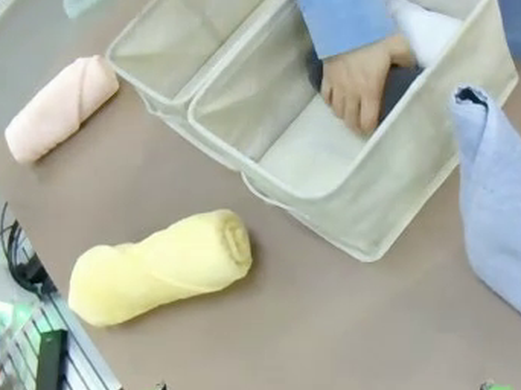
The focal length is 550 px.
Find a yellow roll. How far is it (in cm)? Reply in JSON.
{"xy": [198, 256], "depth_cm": 56.5}
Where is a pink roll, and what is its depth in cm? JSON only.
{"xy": [87, 84], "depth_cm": 81.5}
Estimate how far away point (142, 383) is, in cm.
62.0
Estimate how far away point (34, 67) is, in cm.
289.7
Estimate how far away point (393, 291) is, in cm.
54.1
